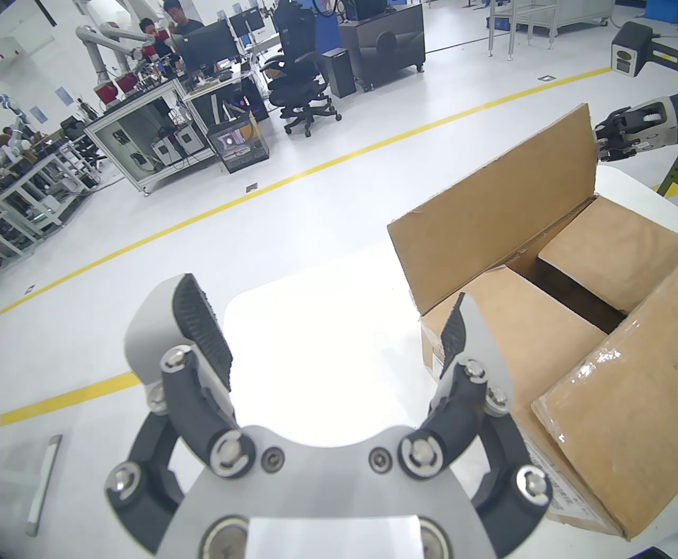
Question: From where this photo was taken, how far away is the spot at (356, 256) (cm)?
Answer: Somewhere near 60.0 centimetres.

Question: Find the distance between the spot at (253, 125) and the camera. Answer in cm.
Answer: It's about 249.0 centimetres away.

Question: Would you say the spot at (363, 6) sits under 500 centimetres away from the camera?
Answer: yes

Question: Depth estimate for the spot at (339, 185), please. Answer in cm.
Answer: I'd say 195.2 centimetres.

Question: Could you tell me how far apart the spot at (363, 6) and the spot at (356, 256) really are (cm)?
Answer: Estimated: 364.1 centimetres.

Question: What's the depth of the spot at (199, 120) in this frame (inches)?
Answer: Close to 104.3 inches.

